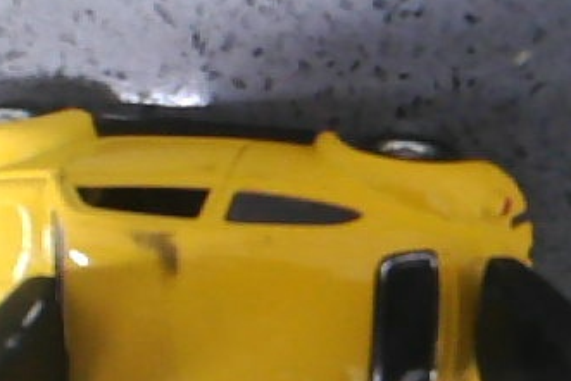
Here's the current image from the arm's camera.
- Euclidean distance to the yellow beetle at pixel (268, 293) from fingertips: 1 centimetre
